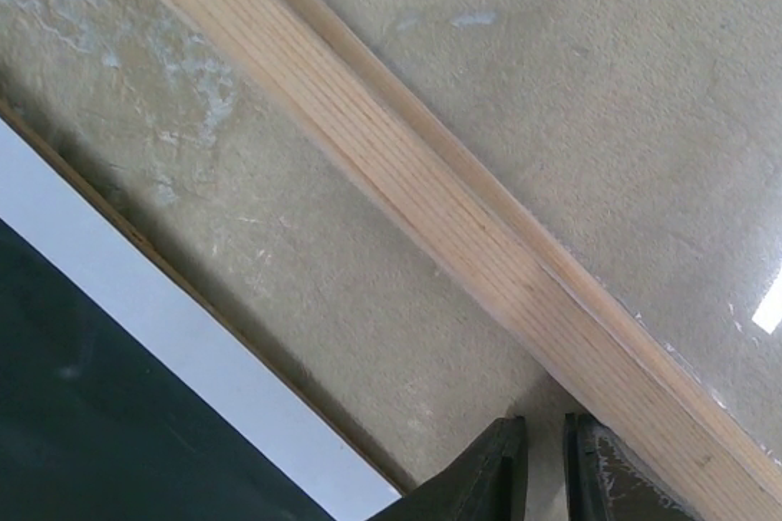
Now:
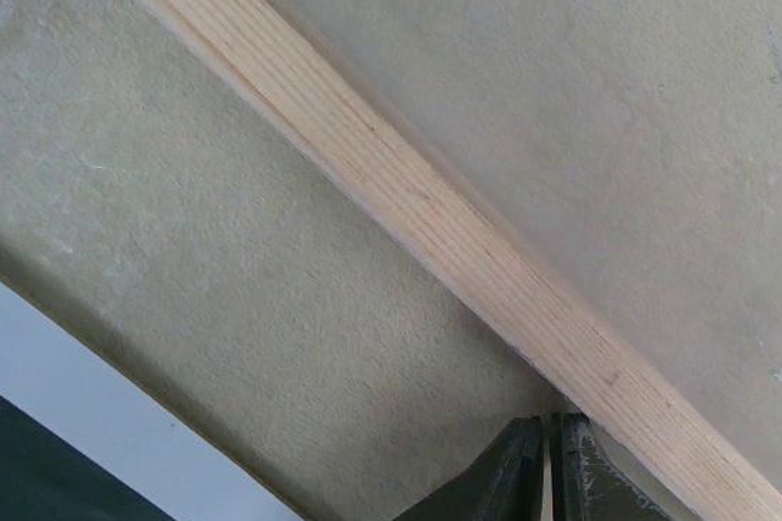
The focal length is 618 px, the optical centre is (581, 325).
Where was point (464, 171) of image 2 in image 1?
[602, 226]
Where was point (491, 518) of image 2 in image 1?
on the gripper
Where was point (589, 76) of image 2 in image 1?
[731, 130]
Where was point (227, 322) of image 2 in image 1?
[388, 359]
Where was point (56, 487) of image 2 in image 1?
[255, 488]
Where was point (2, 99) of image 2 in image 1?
[226, 173]
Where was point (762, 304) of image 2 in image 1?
out of view
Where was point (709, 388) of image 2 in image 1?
out of view
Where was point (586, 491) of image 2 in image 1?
on the gripper
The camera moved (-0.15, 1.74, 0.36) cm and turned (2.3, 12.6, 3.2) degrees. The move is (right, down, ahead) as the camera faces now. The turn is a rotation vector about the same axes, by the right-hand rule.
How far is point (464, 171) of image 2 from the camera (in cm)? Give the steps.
Same point in image 1: (602, 226)
Lens distortion: small
With the camera's turn undone = (602, 226) rotated by (-2.3, -12.6, -3.2) degrees = (460, 253)
Shift in y = 253 − 171 = 82 px
Pixels from centre = 253 − 325 = -72 px
Depth = (focal length × move down − pixels from centre × move ahead) / shift = (618 × 1.74 − (-72) × 0.36) / 82 = (1075.32 − (-25.92)) / 82 = 1101.24 / 82 = 13.4 cm
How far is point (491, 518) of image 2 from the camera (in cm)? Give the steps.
Same point in image 1: it moves with the camera, so can't triangulate
Estimated depth ≈ 8.5 cm
